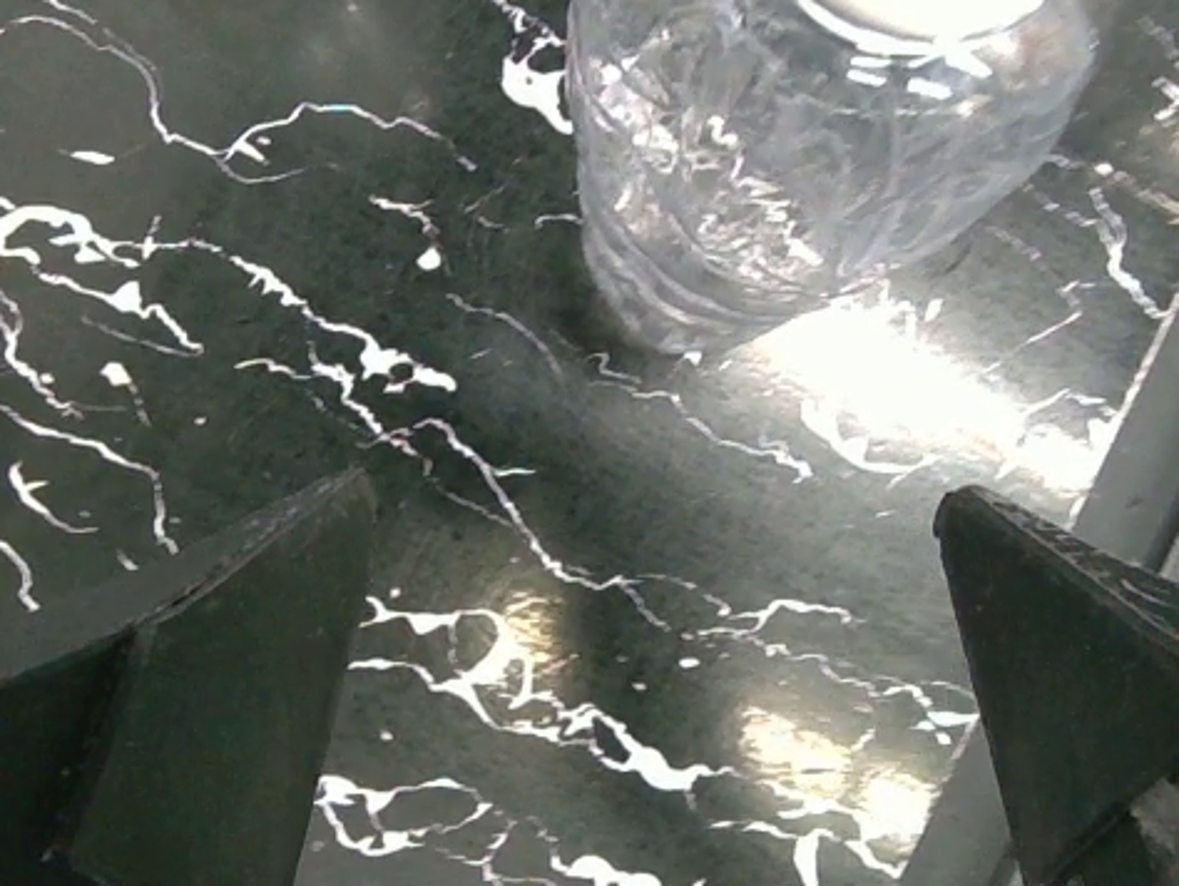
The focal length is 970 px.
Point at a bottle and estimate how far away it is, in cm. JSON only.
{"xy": [829, 38], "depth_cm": 8.7}
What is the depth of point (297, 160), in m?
0.266
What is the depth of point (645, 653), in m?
0.271
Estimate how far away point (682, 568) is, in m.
0.272
